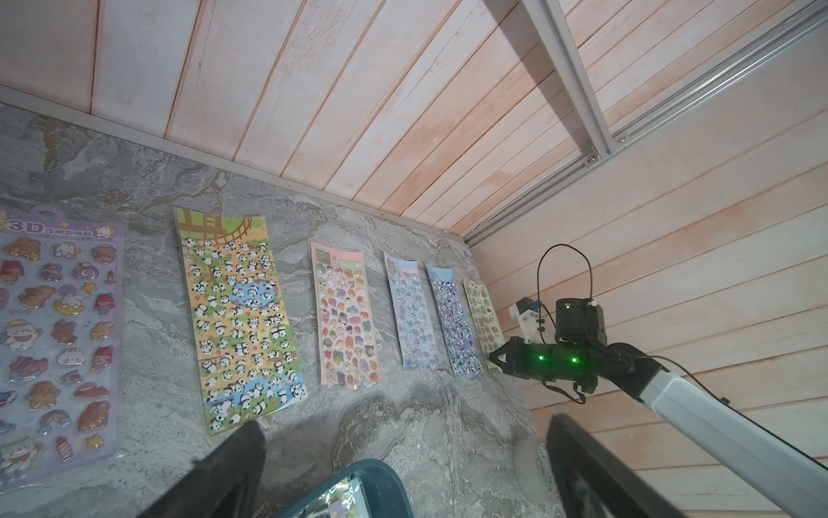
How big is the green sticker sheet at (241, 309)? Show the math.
Physical span ≈ 21.2 cm
Edge pixels: (228, 217), (257, 417)
Span in pixels = √((257 - 228)² + (417 - 217)²) = 202 px
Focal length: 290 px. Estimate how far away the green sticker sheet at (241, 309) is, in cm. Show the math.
Distance from the camera = focal length × physical span / span in pixels = 290 × 21.2 / 202 = 30.4 cm
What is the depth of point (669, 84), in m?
0.538
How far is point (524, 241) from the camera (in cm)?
75.3
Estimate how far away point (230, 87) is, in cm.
33.3
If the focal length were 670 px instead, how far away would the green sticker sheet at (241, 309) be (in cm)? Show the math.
Distance from the camera = focal length × physical span / span in pixels = 670 × 21.2 / 202 = 70.3 cm
